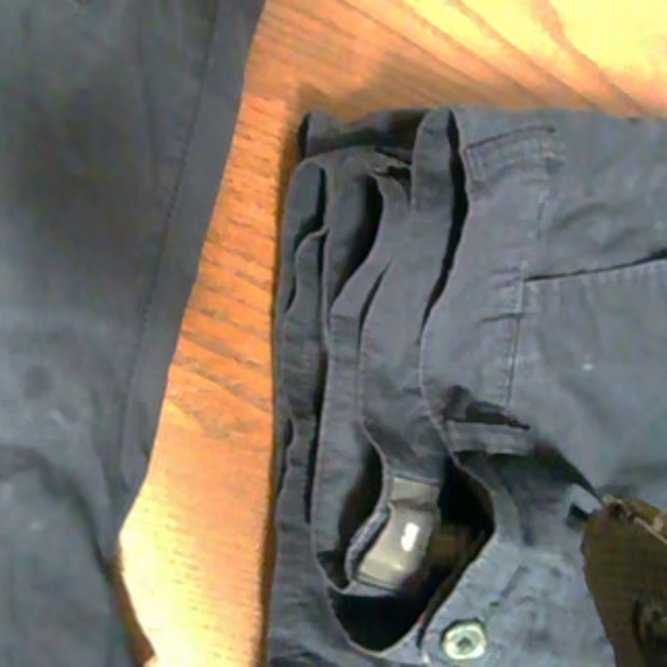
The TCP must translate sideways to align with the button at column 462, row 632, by 6.8 centimetres right.
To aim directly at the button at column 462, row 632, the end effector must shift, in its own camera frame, down.
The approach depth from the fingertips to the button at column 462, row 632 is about 9.1 centimetres.
